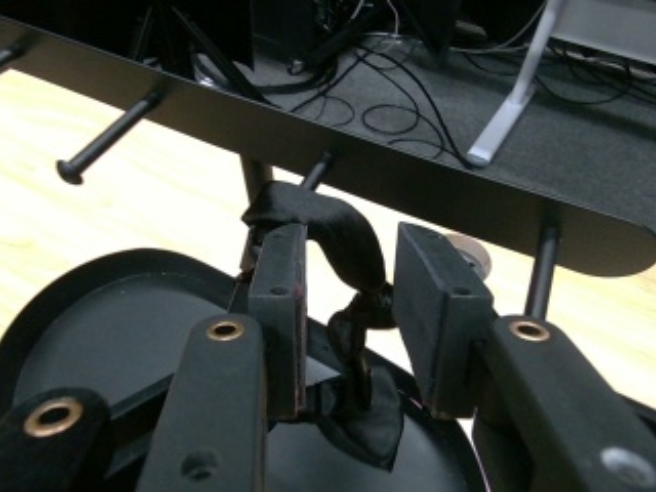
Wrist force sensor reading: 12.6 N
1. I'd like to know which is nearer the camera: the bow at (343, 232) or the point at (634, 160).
The bow at (343, 232).
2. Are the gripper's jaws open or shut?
Open
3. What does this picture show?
A black gripper reaches toward a piece of black fabric hanging from a peg on a dark rack, with a round black tray below.
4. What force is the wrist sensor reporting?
12.6 N
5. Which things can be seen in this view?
Gripper jaws, a strip of black fabric, a rack with pegs, a round black tray, cables and a pale wood-look surface.
